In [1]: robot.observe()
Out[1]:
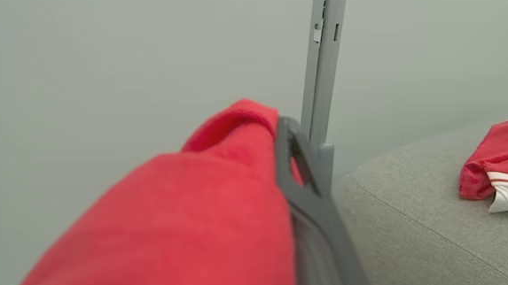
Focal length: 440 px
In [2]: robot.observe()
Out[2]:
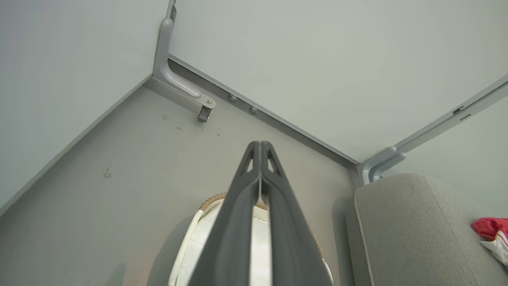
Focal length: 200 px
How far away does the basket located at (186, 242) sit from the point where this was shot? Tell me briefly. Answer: 11.4in.
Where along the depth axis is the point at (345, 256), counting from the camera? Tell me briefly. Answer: 25.1in or so.
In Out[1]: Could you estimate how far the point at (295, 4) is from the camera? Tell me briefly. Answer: 29.8in, roughly.
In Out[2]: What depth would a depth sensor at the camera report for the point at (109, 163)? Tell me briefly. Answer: 17.7in or so.
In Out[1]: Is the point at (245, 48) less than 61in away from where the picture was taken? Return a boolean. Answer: true
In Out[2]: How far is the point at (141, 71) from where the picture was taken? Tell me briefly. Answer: Approximately 19.8in.
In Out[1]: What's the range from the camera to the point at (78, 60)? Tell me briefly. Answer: Estimated at 23.4in.
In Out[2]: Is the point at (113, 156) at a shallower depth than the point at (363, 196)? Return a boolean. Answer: true
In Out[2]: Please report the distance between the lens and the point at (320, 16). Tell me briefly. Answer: It's about 20.4in away.
